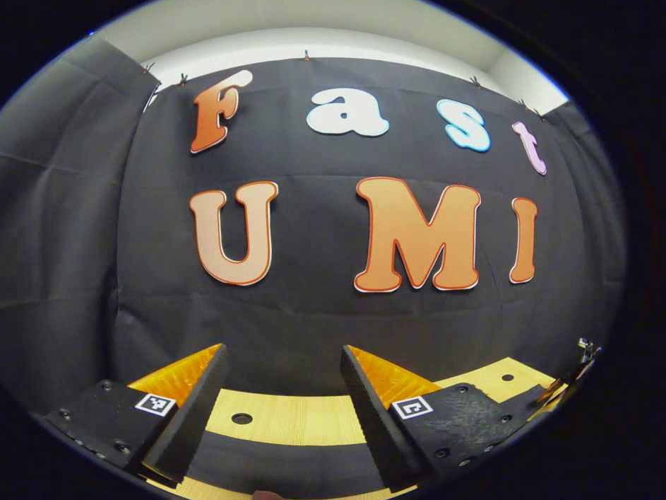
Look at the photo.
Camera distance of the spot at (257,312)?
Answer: Close to 57.3 cm.
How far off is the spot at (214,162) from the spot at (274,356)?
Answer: They're about 69.6 cm apart.
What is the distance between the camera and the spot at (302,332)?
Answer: I'd estimate 55.5 cm.
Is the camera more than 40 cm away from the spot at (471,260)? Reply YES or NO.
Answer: YES
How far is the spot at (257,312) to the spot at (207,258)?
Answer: They're about 23.3 cm apart.
